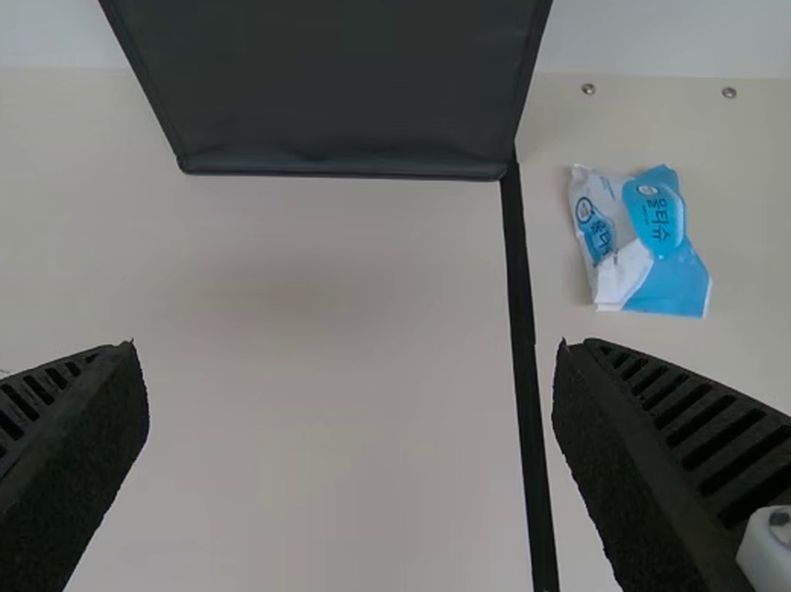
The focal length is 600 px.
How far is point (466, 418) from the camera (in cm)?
44.6
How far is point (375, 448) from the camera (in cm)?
43.5
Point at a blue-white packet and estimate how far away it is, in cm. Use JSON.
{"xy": [642, 263], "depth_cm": 44.9}
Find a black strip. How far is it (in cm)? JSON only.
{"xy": [535, 513], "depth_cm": 41.6}
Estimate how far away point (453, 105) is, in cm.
46.8
